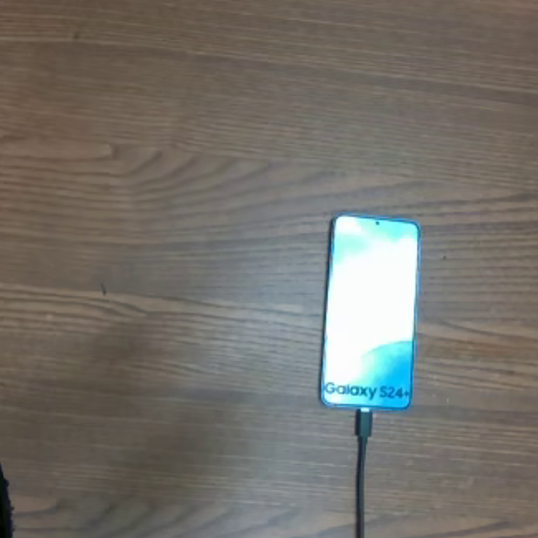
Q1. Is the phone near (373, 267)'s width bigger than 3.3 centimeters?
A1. yes

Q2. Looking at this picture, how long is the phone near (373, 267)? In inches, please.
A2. approx. 6.2 inches

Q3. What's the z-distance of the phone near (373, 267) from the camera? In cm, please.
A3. approx. 44.8 centimeters

